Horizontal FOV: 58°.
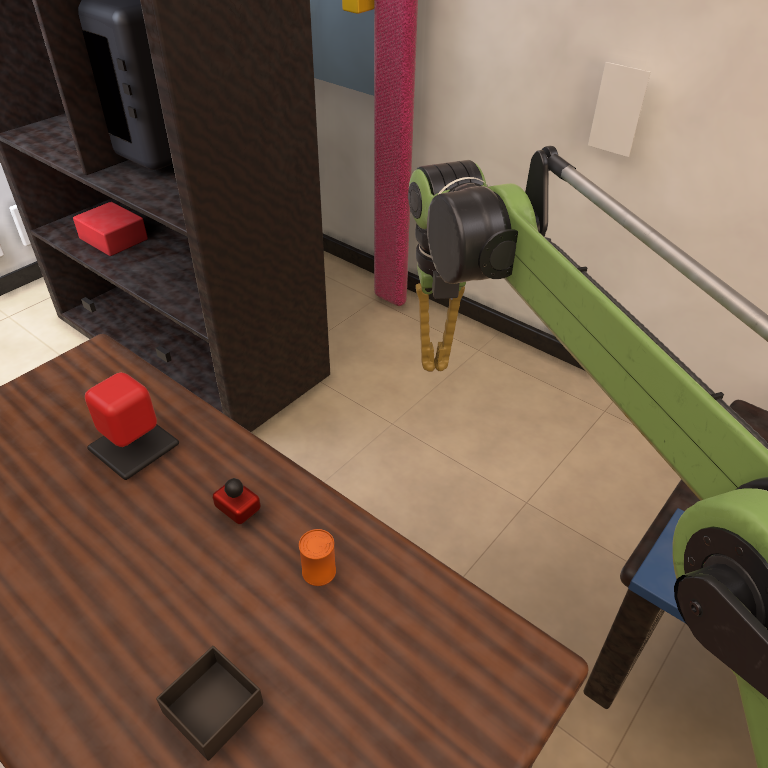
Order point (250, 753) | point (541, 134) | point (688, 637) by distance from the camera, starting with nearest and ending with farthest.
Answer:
point (250, 753), point (688, 637), point (541, 134)

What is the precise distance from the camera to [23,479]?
140.3cm

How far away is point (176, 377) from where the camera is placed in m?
2.787

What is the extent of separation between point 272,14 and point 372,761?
180.8cm

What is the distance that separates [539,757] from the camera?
5.783 ft

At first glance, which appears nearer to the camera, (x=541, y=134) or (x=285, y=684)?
(x=285, y=684)

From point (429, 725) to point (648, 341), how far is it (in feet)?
2.484

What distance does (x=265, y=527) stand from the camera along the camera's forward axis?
4.327ft

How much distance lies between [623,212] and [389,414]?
210.2cm

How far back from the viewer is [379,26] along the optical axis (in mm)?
2507

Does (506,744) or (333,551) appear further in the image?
(333,551)

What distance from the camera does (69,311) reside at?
312.3 centimetres

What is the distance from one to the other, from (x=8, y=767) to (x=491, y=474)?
5.789 feet

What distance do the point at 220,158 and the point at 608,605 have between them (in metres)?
1.750

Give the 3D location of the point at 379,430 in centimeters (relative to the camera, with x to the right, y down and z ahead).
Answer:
(-1.7, 17.9, 264.2)

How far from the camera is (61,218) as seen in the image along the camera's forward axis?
9.550ft

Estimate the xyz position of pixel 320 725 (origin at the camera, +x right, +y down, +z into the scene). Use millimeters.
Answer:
(-97, 519, 1044)

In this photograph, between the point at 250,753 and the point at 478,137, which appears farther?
the point at 478,137

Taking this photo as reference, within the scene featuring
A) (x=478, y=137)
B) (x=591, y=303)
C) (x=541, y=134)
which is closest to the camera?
(x=591, y=303)

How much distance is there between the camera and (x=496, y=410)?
273.2cm

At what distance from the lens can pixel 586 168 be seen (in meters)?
2.474

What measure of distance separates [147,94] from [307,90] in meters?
0.500

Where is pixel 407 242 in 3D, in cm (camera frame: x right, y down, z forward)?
(10.4, -62.4, 303.0)
